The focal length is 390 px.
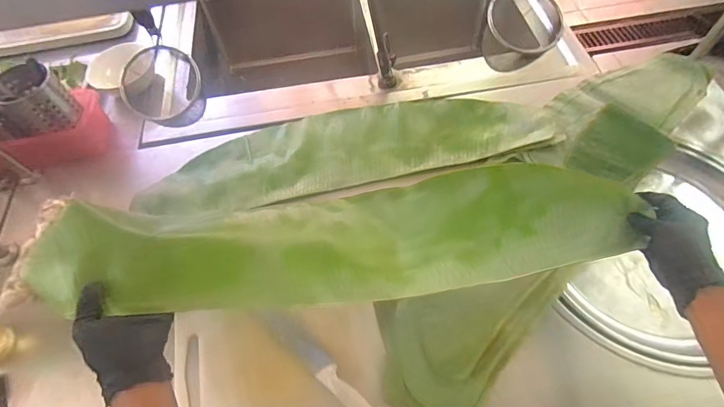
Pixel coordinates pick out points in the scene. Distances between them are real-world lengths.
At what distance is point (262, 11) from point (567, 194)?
48.12 inches

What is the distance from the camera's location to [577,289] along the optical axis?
2.326ft

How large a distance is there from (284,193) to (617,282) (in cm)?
64.9

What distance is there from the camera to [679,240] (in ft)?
1.612

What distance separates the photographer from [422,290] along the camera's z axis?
54.5 centimetres

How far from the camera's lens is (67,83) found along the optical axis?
998 millimetres

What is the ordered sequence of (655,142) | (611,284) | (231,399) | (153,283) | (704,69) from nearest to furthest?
(153,283), (231,399), (611,284), (655,142), (704,69)

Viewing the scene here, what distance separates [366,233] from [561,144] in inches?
19.64

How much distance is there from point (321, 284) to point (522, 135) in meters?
0.560

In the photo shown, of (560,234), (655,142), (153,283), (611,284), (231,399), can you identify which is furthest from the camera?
(655,142)

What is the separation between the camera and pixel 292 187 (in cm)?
81.0

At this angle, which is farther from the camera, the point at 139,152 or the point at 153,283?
the point at 139,152

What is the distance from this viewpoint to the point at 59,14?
0.605m

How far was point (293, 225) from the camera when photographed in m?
0.565

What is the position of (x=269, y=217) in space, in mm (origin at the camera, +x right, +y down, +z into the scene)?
(-137, 21, 580)

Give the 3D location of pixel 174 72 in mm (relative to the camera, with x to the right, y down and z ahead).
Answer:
(-485, -340, 1011)

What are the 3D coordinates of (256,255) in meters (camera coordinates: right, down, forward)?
(-0.140, 0.069, 0.516)

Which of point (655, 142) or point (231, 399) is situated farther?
point (655, 142)

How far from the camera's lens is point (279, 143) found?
0.878m

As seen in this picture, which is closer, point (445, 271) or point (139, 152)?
point (445, 271)

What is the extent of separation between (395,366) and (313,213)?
0.282 metres

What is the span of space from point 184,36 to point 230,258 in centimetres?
90.2

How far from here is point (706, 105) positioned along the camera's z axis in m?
0.873
